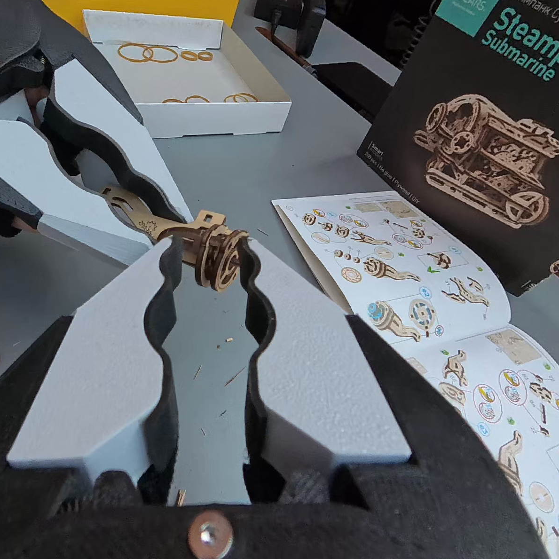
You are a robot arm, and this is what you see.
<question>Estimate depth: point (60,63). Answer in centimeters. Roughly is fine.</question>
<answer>15 centimeters</answer>
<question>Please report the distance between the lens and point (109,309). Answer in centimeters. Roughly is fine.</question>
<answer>9 centimeters</answer>
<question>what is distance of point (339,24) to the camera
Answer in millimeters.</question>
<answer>2461 millimeters</answer>
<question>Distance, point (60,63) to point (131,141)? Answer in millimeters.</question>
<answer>44 millimeters</answer>
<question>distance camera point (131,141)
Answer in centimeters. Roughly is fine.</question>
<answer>16 centimeters</answer>
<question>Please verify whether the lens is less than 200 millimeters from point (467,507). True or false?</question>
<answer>true</answer>
